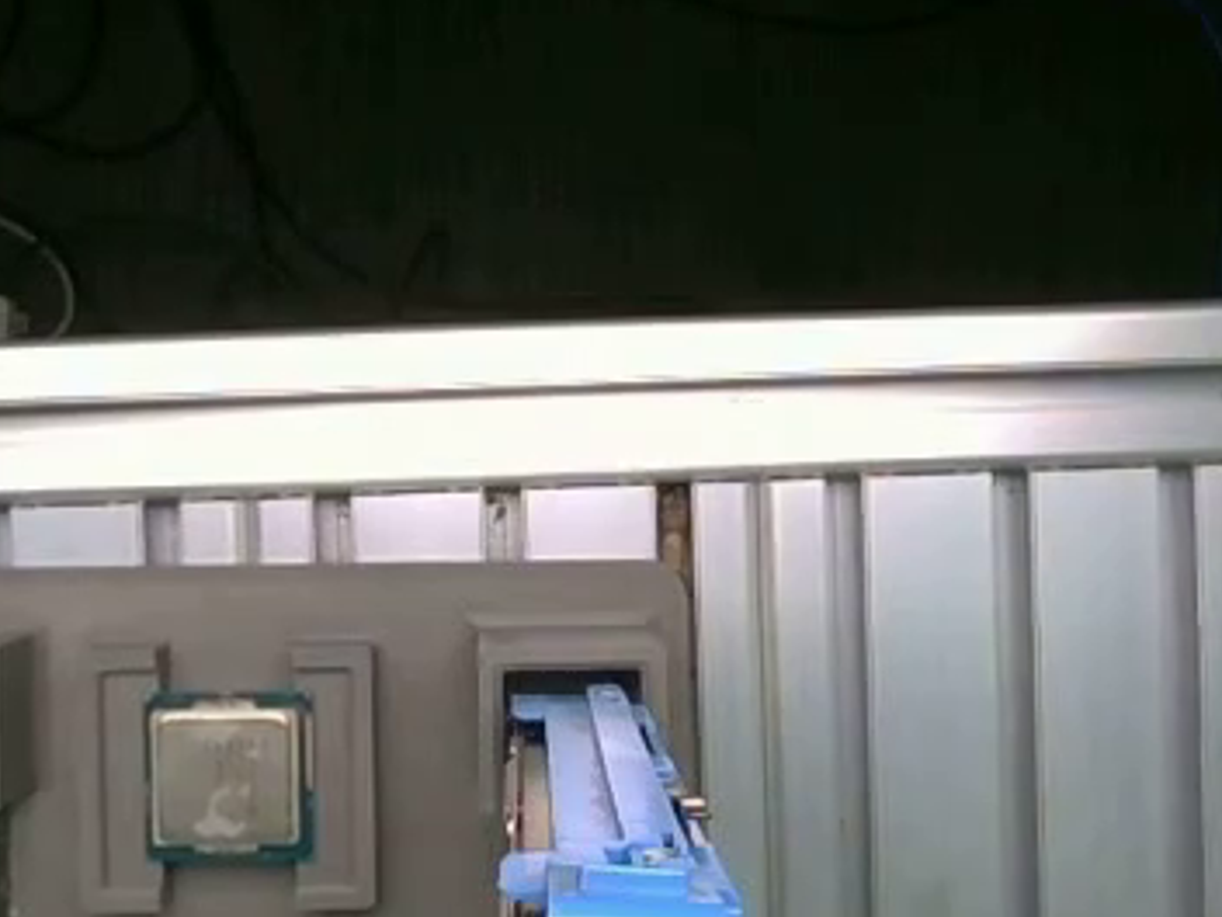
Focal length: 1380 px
Would the processor have to move rightward in the picture to reach its centre? -> yes
For an observer way out past the processor and the disk, facing the camera, which would be the background object, the processor or the disk? -> the disk
Suppose a depth sensor read the processor as exactly as far away as the disk, and the reading for the disk was accurate. Was the reading for the processor too low or too high? -> too low
To place a cup beside the processor on the side away from the disk, should it go right or left of the processor in the image? -> left
